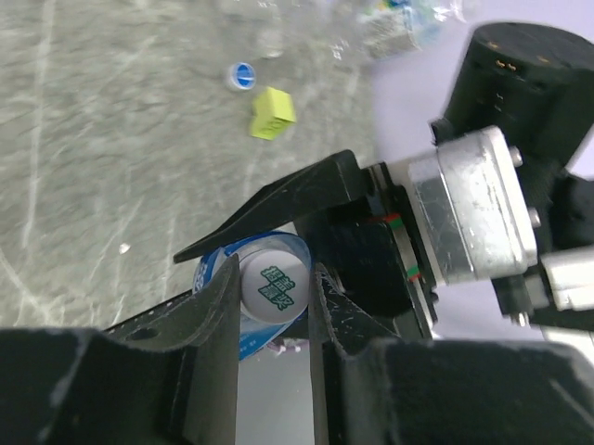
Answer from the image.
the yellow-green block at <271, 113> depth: 41 cm
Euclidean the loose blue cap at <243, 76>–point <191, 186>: 14 cm
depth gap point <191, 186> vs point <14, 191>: 11 cm
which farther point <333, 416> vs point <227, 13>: point <227, 13>
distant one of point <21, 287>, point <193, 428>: point <21, 287>
